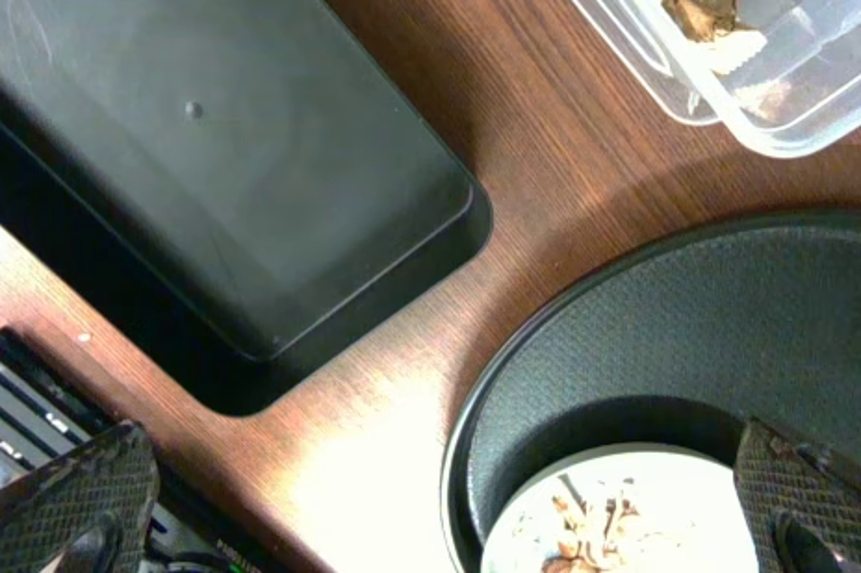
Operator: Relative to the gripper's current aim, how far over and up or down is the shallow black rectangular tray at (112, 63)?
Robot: 6.4 inches to the left and 0.8 inches up, roughly.
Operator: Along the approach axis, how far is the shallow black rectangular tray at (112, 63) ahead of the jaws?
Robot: Roughly 9.0 inches ahead of the tips.
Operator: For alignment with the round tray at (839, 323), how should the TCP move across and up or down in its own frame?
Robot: The in-plane displacement from the gripper axis to the round tray at (839, 323) amounts to 8.3 inches to the right and 4.3 inches down.
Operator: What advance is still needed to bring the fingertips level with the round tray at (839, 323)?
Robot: Around 7.8 inches forward.
